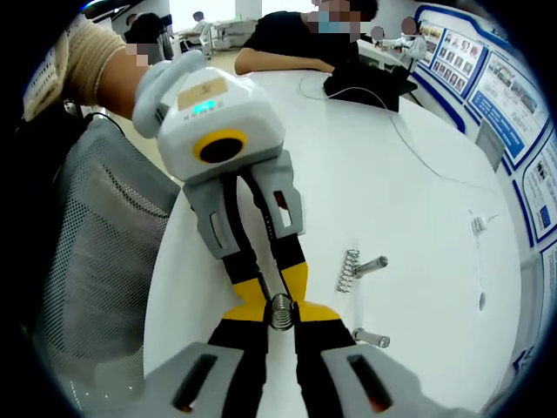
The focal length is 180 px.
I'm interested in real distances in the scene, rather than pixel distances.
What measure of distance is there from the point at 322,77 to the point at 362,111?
8.10 inches

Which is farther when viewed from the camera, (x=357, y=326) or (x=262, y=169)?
(x=357, y=326)

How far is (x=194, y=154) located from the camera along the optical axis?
8.1 cm

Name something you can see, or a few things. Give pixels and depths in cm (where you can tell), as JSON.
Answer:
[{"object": "mesh chair", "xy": [97, 226]}, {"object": "spring", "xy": [280, 310], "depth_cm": 10.9}]

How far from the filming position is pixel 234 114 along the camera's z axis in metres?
0.070

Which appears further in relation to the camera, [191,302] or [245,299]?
[191,302]

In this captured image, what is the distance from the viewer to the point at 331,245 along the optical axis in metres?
0.214

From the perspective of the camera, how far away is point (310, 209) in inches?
9.19

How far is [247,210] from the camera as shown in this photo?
0.227 m

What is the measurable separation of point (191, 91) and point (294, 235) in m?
0.112

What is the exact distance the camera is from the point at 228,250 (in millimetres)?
129

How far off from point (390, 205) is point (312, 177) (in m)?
0.128

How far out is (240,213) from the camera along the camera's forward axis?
0.736 feet

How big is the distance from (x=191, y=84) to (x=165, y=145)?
0.036 m

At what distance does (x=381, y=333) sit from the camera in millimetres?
165

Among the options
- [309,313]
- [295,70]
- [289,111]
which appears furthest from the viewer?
[295,70]

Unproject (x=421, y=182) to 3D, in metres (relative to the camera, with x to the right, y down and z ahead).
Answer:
(0.270, -0.063, 0.277)

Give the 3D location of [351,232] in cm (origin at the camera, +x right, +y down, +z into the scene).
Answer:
(8.8, 2.3, 22.2)
